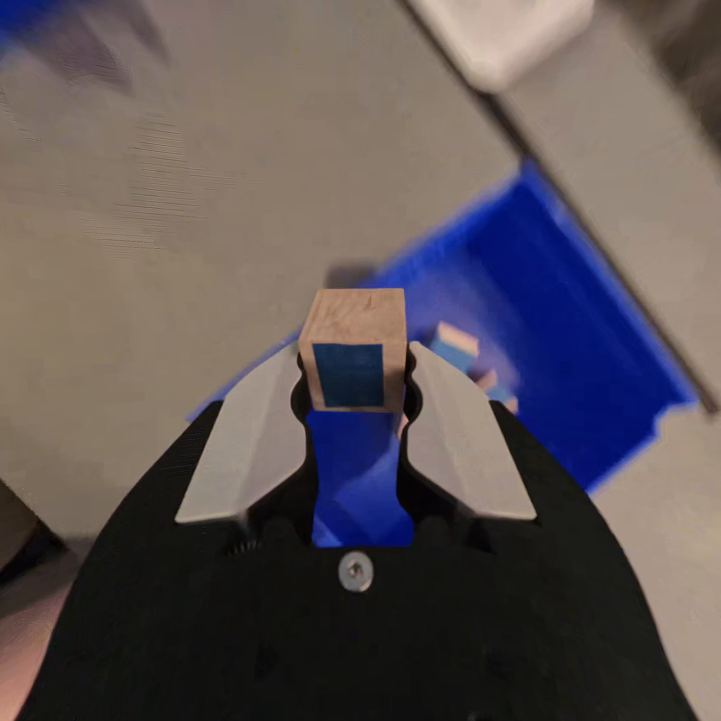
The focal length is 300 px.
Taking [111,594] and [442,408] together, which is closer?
[111,594]

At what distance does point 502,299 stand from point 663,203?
20.7cm

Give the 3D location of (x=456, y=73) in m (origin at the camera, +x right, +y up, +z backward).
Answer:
(0.096, 0.287, -0.303)

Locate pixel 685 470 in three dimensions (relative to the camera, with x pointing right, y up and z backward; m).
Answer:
(0.357, -0.121, -0.332)

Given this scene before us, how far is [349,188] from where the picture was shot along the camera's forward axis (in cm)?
29.5

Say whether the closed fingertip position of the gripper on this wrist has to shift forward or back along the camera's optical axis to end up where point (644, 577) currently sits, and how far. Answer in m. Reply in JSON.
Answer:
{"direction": "forward", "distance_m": 0.188}

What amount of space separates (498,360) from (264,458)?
0.936ft

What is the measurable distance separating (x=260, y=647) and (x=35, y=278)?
378 mm

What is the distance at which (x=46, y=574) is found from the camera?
385 millimetres

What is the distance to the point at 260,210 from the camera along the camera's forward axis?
0.944ft

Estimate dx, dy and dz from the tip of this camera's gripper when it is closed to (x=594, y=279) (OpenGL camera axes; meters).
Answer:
(0.169, 0.052, -0.071)

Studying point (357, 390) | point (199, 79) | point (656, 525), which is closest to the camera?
point (357, 390)

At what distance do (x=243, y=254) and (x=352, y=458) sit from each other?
0.22 meters

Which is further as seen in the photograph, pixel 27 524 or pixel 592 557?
pixel 27 524

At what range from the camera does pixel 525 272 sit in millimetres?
263

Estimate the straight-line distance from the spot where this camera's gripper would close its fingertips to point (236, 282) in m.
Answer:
0.20

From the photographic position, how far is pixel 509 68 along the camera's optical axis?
303 mm

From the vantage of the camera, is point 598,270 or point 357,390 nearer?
point 357,390

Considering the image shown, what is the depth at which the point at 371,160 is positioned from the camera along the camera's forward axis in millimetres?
296

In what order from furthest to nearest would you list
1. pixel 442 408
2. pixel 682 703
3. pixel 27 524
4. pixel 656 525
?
pixel 27 524, pixel 656 525, pixel 442 408, pixel 682 703

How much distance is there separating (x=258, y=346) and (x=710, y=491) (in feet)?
1.69

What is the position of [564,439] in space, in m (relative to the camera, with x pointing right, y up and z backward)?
(0.175, -0.068, -0.260)

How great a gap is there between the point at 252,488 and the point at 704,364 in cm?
47.8

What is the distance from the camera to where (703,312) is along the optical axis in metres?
0.33

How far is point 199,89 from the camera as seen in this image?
28.2 centimetres

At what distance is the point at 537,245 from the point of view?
0.23 metres

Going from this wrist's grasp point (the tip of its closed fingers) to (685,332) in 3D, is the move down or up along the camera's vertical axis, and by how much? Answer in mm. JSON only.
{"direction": "up", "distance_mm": 24}
